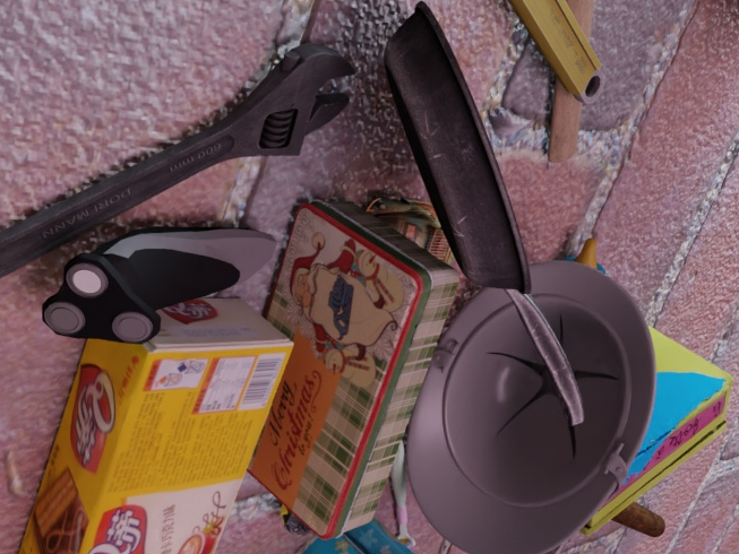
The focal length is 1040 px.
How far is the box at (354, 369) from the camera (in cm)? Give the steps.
Edge pixels: (389, 226), (286, 513)
Actual size ~ 20.2 cm
Apparent size = sqrt((389 - 286)**2 + (513 - 226)**2) = 305 px
Distance = focal length * actual size / apparent size = 1040 * 20.2 / 305 = 68.9 cm
